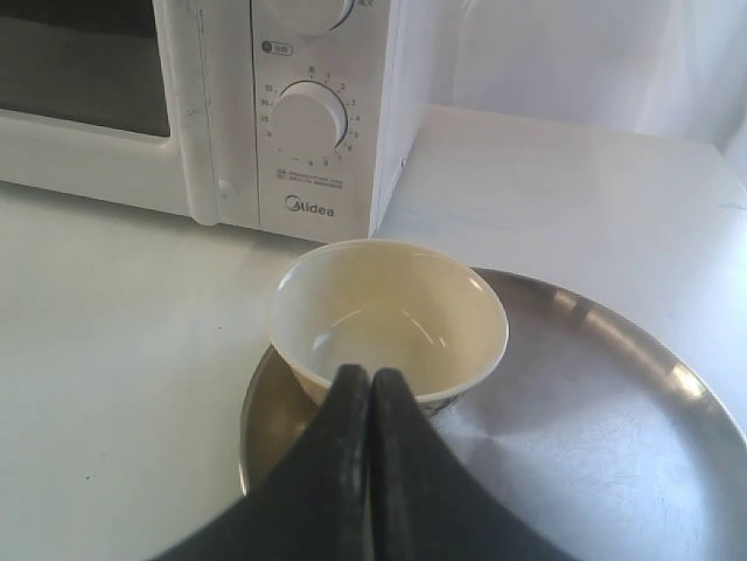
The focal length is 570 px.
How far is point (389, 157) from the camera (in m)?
0.435
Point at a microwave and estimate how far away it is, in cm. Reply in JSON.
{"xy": [269, 116], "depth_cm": 36.4}
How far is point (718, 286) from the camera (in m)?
0.448
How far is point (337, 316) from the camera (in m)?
0.359
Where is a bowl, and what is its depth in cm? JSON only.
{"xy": [377, 304], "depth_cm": 36.7}
